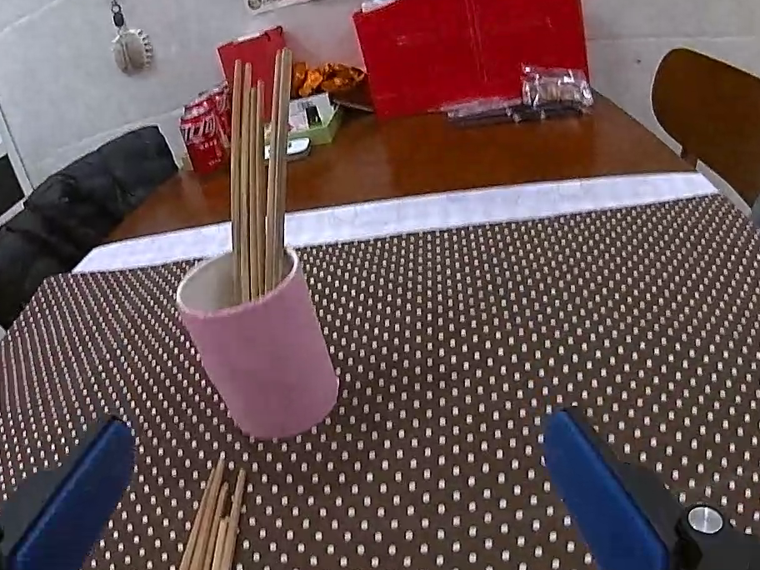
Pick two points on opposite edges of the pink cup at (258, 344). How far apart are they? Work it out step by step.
Real size ≈ 7.7 cm
Edges: (201, 363), (319, 325)
Size in pixels = √((319 − 201)² + (363 − 325)²) = 124 px
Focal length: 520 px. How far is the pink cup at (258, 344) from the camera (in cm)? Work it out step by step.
Depth = focal length × real size ÷ size in pixels = 520 × 7.7 ÷ 124 = 32.3 cm
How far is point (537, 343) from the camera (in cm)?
34.8
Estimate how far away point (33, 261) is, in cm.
69.8
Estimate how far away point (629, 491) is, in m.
0.074
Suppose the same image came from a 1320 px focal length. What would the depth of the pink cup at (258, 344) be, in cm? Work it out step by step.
Depth = focal length × real size ÷ size in pixels = 1320 × 7.7 ÷ 124 = 82.0 cm
